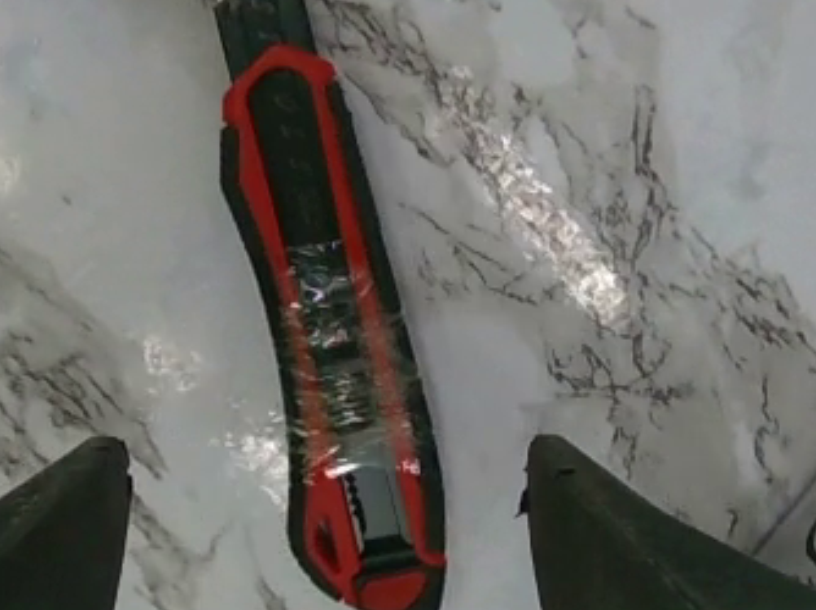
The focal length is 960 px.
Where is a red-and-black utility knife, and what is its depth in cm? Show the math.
Position in the image: (365, 523)
Edges: (248, 246), (378, 221)
Size in the image = √((378 - 248)² + (246 - 221)²) = 132 px
Real size ≈ 3.1 cm
Distance = focal length × real size / size in the image = 960 × 3.1 / 132 = 22.5 cm
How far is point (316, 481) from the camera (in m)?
0.236
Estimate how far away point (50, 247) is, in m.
0.240
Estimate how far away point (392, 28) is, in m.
0.227
